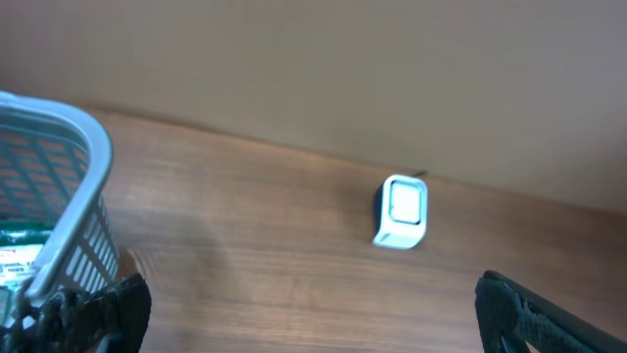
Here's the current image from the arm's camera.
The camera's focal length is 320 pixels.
the grey basket located at (55,142) lateral displacement = Left: 26.5 cm.
depth at the grey basket located at (55,142) = 32.3 cm.
